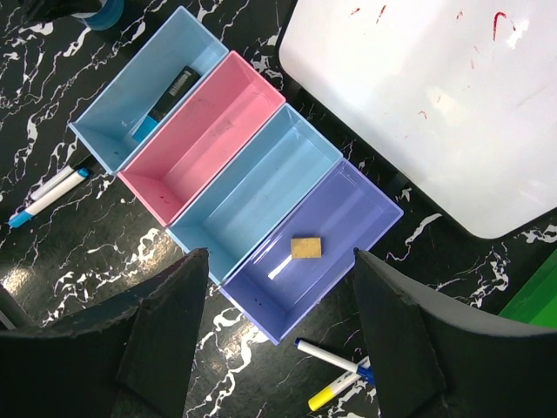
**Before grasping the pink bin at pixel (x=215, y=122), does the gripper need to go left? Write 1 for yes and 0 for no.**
1

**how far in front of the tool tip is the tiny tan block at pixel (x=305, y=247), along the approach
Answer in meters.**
0.125m

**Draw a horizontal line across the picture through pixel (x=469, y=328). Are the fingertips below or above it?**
above

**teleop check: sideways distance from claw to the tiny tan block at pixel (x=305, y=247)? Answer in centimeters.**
right: 2.7cm

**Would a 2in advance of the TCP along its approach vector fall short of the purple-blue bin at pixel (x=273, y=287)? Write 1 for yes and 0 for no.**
1

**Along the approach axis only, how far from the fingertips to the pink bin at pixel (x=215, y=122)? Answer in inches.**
10.0in

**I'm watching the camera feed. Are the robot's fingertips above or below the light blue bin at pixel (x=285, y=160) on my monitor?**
below

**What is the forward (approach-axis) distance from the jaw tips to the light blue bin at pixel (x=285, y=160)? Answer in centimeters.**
21.1cm

